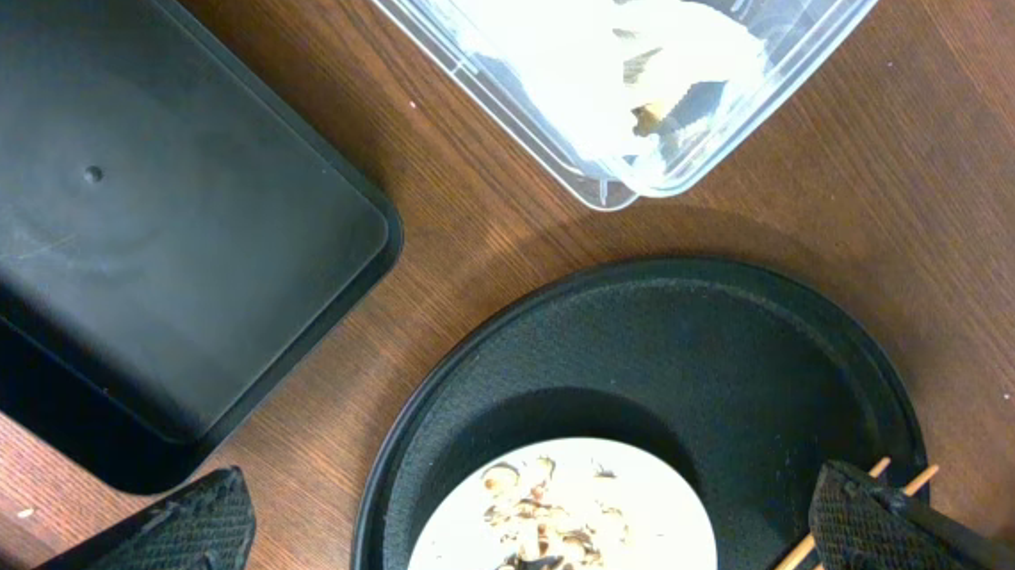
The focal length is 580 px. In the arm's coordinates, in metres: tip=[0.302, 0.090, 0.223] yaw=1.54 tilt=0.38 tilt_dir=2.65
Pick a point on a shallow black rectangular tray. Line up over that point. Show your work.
Shallow black rectangular tray: pixel (186, 237)
Spot straight below the gripper: (463, 303)
Gap right in the picture ≈ -0.139 m
Gap up in the picture ≈ 0.036 m
Picture right, in the arm's axes = (cos(yaw), sin(yaw)) = (cos(1.54), sin(1.54)) = (0.031, 1.000)
Picture up, in the arm's axes = (-sin(yaw), cos(yaw)) = (-1.000, 0.031)
Move = gap right · picture right + gap up · picture up = -0.139 · (0.031, 1.000) + 0.036 · (-1.000, 0.031) = (-0.040, -0.138) m
Goal = tip + move = (0.302, 0.090) + (-0.040, -0.138) = (0.262, -0.048) m
Distance to move = √((-0.040)² + (-0.138)²) = 0.144 m
Lined up to begin with (within 0.02 m)? 0.144 ≥ 0.02, so no
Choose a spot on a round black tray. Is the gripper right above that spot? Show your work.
Round black tray: pixel (688, 358)
Spot straight below the gripper: (463, 303)
Gap right in the picture ≈ 0.134 m
Gap up in the picture ≈ -0.035 m
Picture right, in the arm's axes = (cos(yaw), sin(yaw)) = (cos(1.54), sin(1.54)) = (0.031, 1.000)
Picture up, in the arm's axes = (-sin(yaw), cos(yaw)) = (-1.000, 0.031)
Move = gap right · picture right + gap up · picture up = 0.134 · (0.031, 1.000) + (-0.035) · (-1.000, 0.031) = (0.039, 0.133) m
Goal = tip + move = (0.302, 0.090) + (0.039, 0.133) = (0.341, 0.223) m
Distance to move = √(0.039² + 0.133²) = 0.139 m
Lined up (within 0.02 m)? 0.139 ≥ 0.02, so no
